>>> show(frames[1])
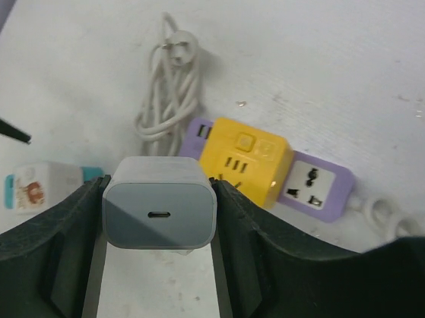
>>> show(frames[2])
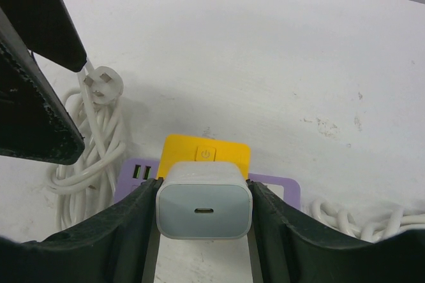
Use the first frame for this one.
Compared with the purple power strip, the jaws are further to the left in the image.
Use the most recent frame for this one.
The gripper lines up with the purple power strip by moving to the left.
